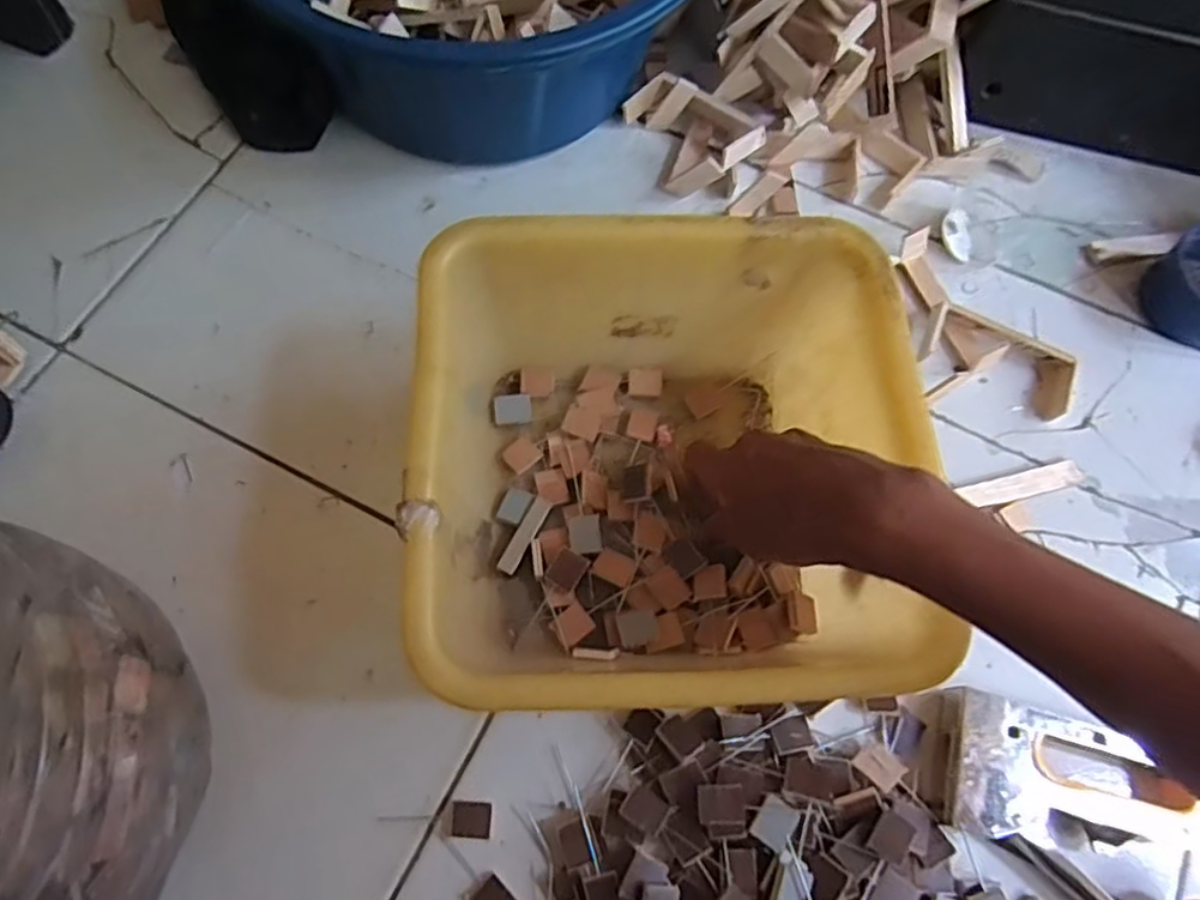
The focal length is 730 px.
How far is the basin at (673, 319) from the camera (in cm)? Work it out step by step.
Edges: (403, 465), (940, 465)
Actual span ~ 31.7 cm
Apparent span = 940 - 403 = 537 px
Depth = focal length * actual span / apparent span = 730 * 31.7 / 537 = 43.1 cm
